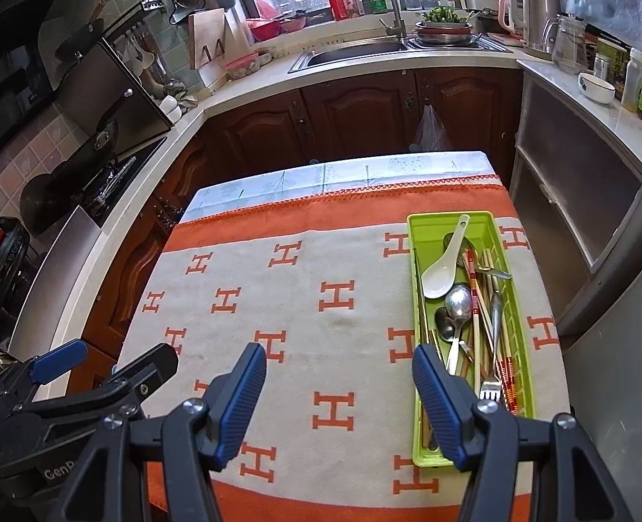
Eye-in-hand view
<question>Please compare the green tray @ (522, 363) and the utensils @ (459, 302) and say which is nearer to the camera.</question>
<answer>green tray</answer>
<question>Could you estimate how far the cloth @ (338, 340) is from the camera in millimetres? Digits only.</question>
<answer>339</answer>
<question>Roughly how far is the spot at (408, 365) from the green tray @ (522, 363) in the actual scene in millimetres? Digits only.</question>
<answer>125</answer>
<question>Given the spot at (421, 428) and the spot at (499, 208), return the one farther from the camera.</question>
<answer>spot at (499, 208)</answer>
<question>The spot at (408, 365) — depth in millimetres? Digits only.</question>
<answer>296</answer>
